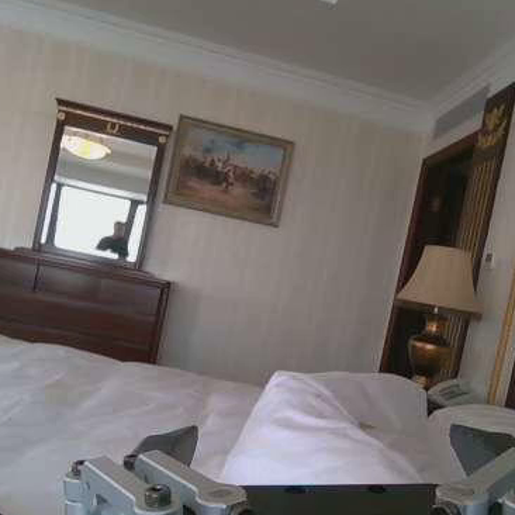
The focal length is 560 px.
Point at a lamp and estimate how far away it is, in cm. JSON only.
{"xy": [438, 289], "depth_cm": 261.0}
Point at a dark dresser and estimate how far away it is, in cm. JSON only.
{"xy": [21, 294], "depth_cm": 314.5}
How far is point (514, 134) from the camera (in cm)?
276.2
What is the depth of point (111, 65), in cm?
358.2
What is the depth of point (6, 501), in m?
0.710
